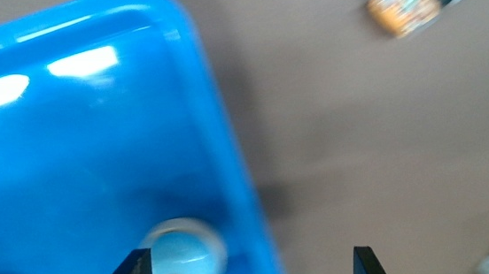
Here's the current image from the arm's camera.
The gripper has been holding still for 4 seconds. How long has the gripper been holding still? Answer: It has been holding still for 4 seconds.
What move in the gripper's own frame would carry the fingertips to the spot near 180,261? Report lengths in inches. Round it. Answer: left by 2 in, down by 2 in and forward by 3 in
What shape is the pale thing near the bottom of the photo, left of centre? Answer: Round
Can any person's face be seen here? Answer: No
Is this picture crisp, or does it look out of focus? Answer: Blurry and out of focus
